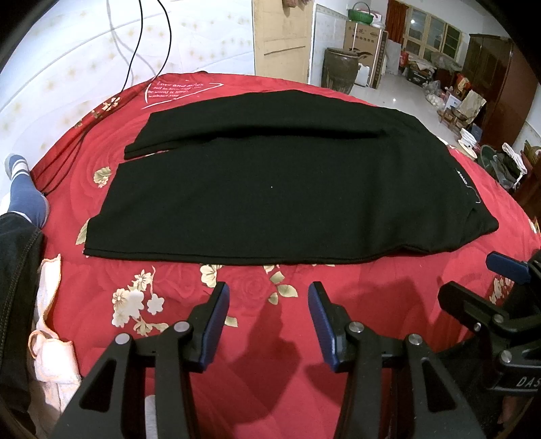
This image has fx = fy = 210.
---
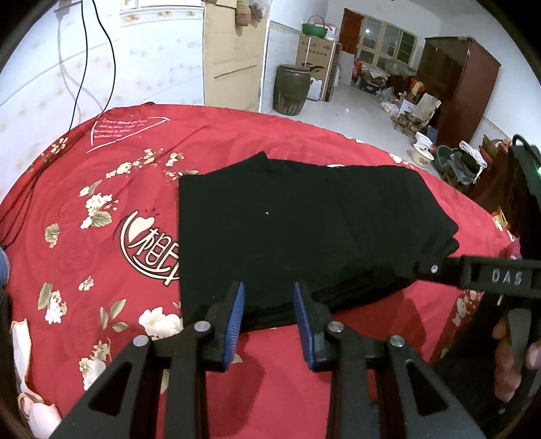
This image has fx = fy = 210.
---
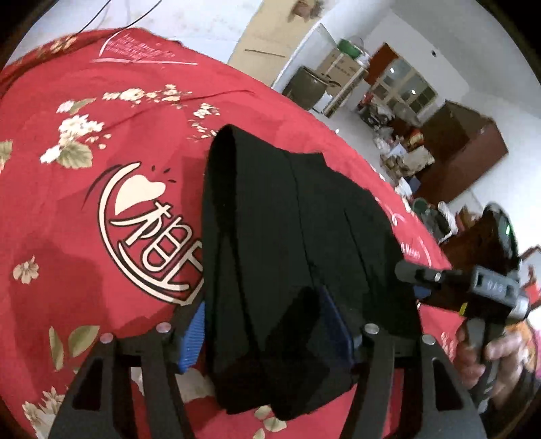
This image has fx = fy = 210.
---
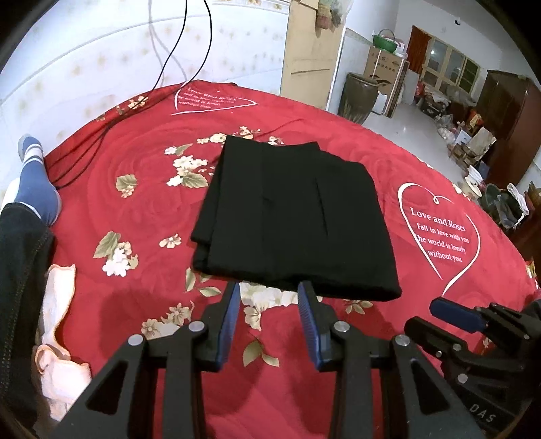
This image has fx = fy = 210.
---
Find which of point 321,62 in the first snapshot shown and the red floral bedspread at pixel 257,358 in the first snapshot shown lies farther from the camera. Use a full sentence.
Between point 321,62 in the first snapshot shown and the red floral bedspread at pixel 257,358 in the first snapshot shown, the object deeper in the scene is point 321,62 in the first snapshot shown.
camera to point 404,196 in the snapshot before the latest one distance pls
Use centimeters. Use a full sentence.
The camera depth at point 404,196 in the snapshot before the latest one is 190 centimetres.
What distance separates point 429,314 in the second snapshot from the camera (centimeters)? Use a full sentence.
The camera is separated from point 429,314 in the second snapshot by 18 centimetres.
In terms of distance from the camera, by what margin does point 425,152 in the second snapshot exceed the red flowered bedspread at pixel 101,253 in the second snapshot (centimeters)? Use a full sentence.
The offset in depth of point 425,152 in the second snapshot relative to the red flowered bedspread at pixel 101,253 in the second snapshot is 134 centimetres.
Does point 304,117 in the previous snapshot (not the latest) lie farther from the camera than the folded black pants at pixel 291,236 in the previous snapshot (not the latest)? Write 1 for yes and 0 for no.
1
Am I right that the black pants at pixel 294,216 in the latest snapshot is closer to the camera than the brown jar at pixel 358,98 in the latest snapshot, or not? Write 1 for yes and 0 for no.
1
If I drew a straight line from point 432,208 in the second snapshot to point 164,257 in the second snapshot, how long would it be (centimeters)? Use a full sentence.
Point 432,208 in the second snapshot and point 164,257 in the second snapshot sit about 41 centimetres from each other.
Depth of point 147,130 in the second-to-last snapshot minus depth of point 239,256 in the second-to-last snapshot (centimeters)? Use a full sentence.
Taking point 239,256 in the second-to-last snapshot as the reference, point 147,130 in the second-to-last snapshot is farther away by 4 centimetres.
